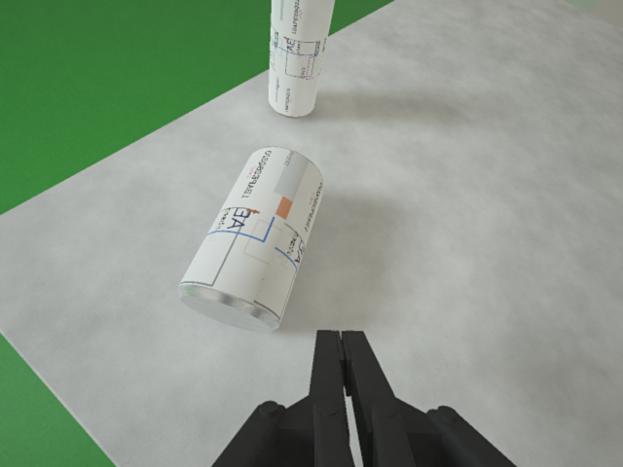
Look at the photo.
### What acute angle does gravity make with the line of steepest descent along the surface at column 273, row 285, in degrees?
47

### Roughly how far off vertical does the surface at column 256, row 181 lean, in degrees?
68

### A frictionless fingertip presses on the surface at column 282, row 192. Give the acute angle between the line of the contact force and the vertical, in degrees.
13

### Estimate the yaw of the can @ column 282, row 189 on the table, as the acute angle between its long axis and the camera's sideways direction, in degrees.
74

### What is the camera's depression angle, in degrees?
59

